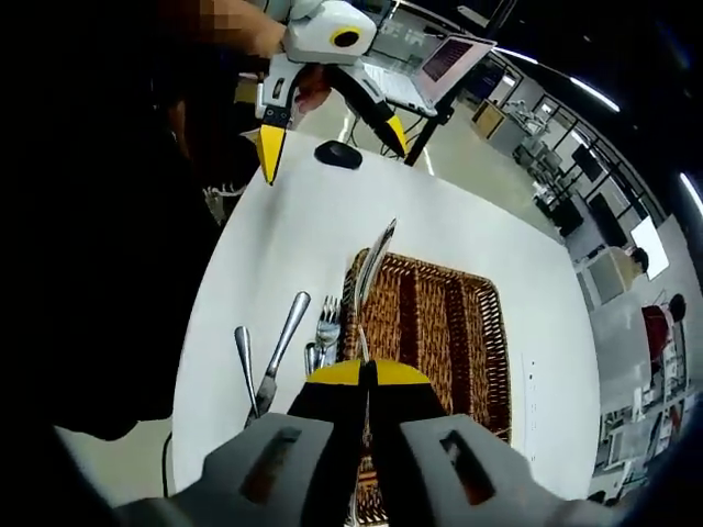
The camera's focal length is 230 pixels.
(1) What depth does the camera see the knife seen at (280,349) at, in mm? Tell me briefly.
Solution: Depth: 243 mm.
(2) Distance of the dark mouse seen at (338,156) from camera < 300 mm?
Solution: no
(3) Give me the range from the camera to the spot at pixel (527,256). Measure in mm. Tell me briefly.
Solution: Roughly 556 mm from the viewpoint.
